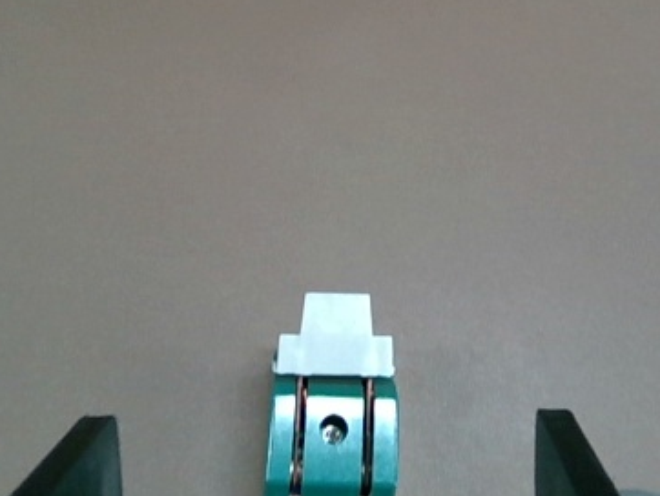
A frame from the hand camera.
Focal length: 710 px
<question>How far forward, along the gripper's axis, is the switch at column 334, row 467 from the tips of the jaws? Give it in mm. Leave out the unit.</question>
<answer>46</answer>
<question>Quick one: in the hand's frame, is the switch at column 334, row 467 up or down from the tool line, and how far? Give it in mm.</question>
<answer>down: 35</answer>
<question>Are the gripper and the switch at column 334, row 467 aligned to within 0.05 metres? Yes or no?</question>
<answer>Yes</answer>
